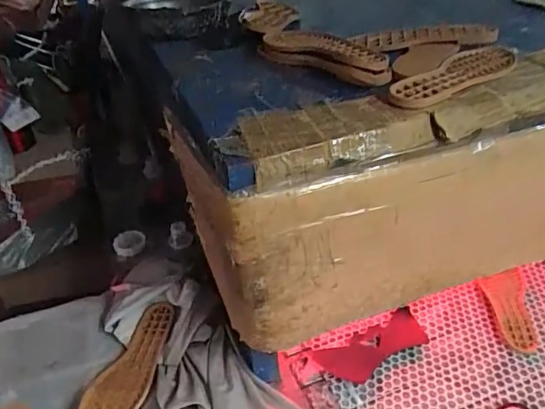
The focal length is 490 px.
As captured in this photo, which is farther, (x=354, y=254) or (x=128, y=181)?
(x=128, y=181)

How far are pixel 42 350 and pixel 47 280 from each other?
0.388 m

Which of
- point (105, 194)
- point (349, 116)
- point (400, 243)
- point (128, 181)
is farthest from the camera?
point (128, 181)

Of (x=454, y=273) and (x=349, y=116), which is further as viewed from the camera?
(x=454, y=273)

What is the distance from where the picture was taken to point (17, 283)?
3.903 feet

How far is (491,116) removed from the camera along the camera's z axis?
60.3 cm

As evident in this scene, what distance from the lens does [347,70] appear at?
0.692 metres

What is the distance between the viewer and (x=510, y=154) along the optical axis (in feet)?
2.127

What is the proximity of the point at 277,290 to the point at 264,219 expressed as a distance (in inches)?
4.43

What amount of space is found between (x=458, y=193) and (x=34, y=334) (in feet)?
2.476

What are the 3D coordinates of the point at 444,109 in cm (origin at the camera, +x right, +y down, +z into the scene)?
(21.1, -11.7, 60.4)

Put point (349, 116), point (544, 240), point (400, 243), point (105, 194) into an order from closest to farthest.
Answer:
point (349, 116) → point (400, 243) → point (544, 240) → point (105, 194)

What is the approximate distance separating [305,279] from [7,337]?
58.5cm

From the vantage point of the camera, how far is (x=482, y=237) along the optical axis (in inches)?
27.68

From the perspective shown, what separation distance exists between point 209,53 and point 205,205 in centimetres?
33.9

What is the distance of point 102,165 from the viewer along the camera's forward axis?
137.3cm

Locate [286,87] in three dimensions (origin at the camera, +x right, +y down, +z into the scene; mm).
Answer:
(21, -172, 726)

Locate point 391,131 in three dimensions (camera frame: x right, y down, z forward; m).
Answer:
(0.144, -0.089, 0.595)

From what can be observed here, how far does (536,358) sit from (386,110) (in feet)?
1.647

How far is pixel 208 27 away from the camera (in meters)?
0.942

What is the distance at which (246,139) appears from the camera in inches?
22.95

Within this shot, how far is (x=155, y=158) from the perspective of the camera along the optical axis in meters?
1.311

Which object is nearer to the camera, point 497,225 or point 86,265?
point 497,225
